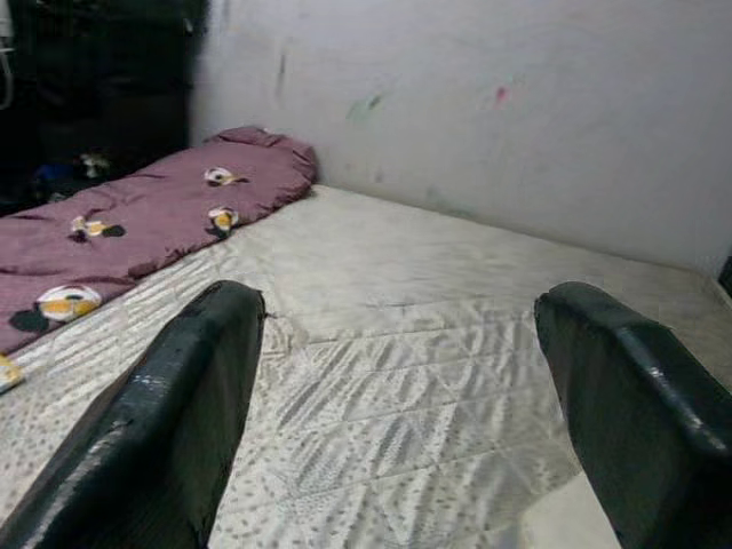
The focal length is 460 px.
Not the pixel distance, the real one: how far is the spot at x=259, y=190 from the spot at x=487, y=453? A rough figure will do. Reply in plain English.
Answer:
The Euclidean distance from the spot at x=259, y=190 to the spot at x=487, y=453 measures 39 inches.
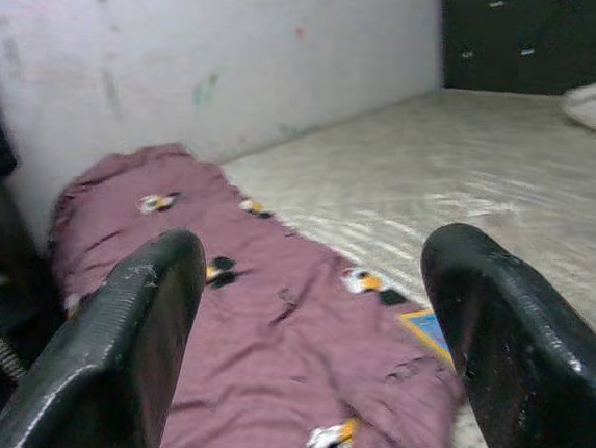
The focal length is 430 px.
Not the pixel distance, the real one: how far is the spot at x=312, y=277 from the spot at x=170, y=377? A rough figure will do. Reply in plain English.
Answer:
The Euclidean distance from the spot at x=312, y=277 to the spot at x=170, y=377 measures 27 inches.
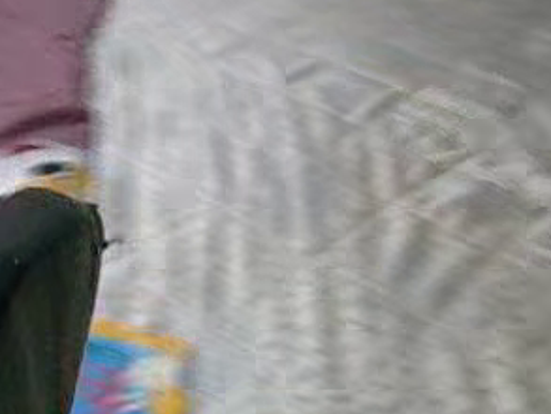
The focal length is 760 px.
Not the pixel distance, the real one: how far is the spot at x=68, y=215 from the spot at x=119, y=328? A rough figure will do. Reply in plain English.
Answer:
The Euclidean distance from the spot at x=68, y=215 to the spot at x=119, y=328 measures 14 inches.
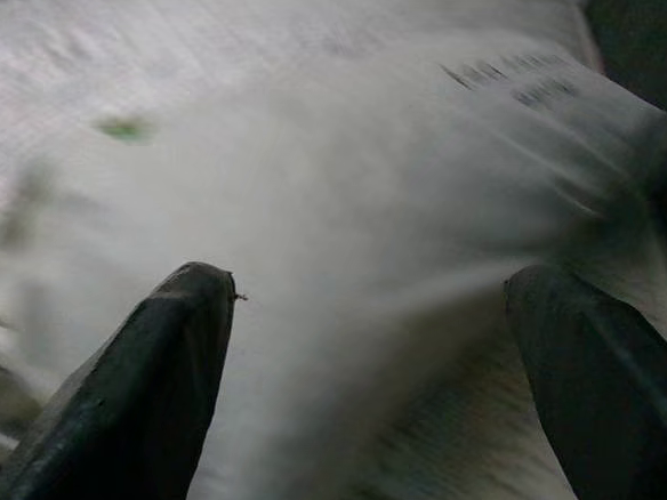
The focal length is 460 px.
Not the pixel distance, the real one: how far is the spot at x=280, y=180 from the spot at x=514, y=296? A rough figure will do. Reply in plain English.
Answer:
The Euclidean distance from the spot at x=280, y=180 to the spot at x=514, y=296 measures 8 inches.
